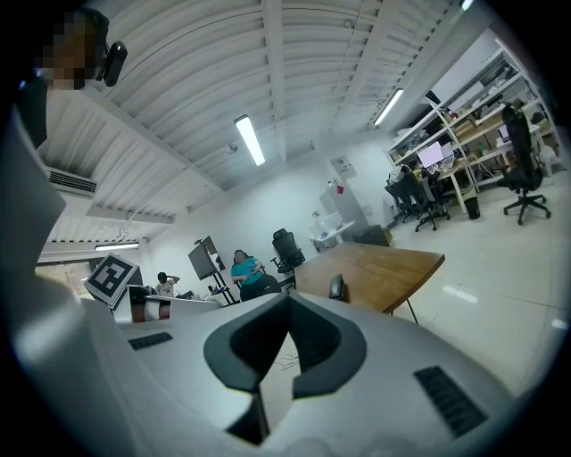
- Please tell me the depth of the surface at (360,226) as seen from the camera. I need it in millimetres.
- ~2267 mm
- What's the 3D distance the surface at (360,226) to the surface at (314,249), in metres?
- ~1.014 m
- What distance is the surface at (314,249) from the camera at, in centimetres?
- ~270.1 cm
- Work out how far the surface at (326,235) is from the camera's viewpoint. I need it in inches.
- ~73.3 in
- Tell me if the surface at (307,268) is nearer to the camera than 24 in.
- no
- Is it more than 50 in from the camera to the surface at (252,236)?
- yes
